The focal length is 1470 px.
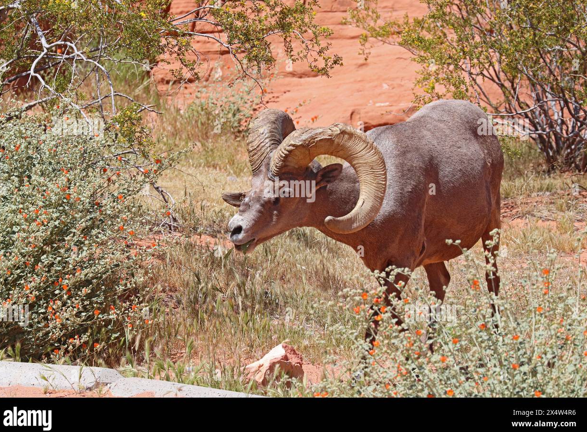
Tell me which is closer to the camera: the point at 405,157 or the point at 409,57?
the point at 405,157

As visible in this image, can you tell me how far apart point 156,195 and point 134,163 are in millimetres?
4943

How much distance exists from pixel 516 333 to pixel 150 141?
8.29m

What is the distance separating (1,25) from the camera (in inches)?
706

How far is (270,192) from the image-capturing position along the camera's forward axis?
9960mm

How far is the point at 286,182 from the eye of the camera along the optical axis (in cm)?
1001

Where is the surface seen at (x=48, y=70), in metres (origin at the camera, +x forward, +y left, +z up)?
(30.73, 5.12, 3.04)

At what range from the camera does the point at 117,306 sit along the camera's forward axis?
11858 millimetres

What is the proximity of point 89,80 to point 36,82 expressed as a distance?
116 cm

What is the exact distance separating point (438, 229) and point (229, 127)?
1992 centimetres

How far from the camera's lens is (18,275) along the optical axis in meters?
10.7

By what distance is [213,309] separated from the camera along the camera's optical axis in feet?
44.2

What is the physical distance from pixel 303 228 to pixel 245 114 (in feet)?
43.0

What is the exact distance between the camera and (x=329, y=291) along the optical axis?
1513 cm

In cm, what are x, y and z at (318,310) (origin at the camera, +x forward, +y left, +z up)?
(1354, -23, -87)

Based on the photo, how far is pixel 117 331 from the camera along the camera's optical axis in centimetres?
1176

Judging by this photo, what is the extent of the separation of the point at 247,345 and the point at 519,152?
33.4ft

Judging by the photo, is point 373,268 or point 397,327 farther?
point 373,268

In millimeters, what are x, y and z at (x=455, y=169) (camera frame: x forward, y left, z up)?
(11463, -1263, 361)

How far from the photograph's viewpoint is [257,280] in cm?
1477
